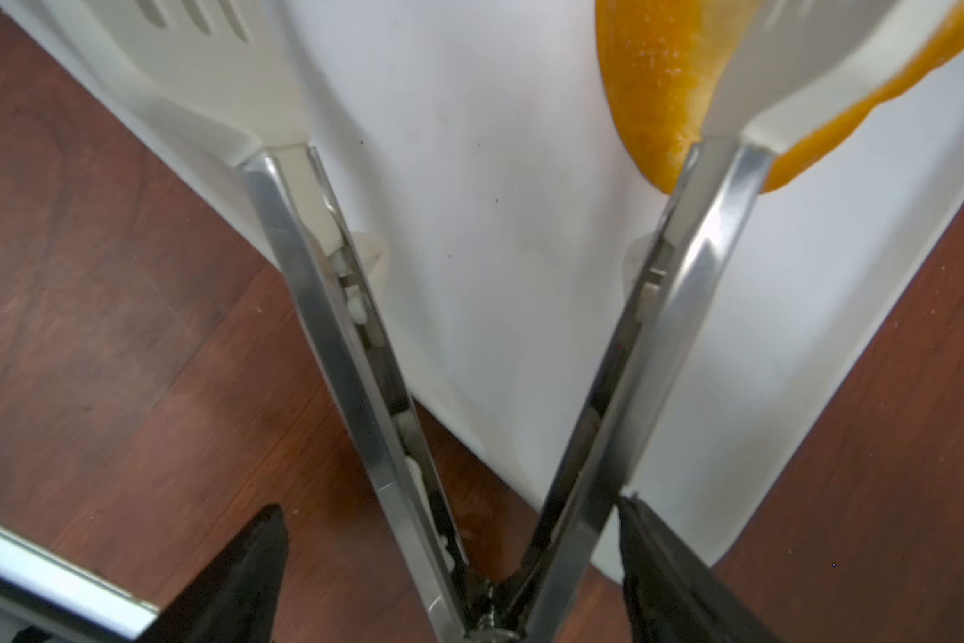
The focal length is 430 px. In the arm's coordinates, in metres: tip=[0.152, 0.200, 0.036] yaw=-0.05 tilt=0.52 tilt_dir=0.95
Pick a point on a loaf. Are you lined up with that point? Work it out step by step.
Loaf: at (654, 39)
Spot straight below the gripper: (430, 472)
Offset right in the picture ~ 0.051 m
Offset up in the picture ~ 0.107 m
Picture right, in the arm's axes = (cos(yaw), sin(yaw)) = (cos(-0.05), sin(-0.05)) = (0.999, -0.050)
Picture up, in the arm's axes = (-sin(yaw), cos(yaw)) = (0.050, 0.999)
Move = offset right * picture right + offset up * picture up = 0.051 * (0.999, -0.050) + 0.107 * (0.050, 0.999) = (0.056, 0.104) m
Target = tip + move = (0.152, 0.200) + (0.056, 0.104) = (0.208, 0.304) m
Length of the move = sqrt(0.056**2 + 0.104**2) = 0.118 m
Lined up (within 0.02 m)? 0.118 >= 0.02, so no
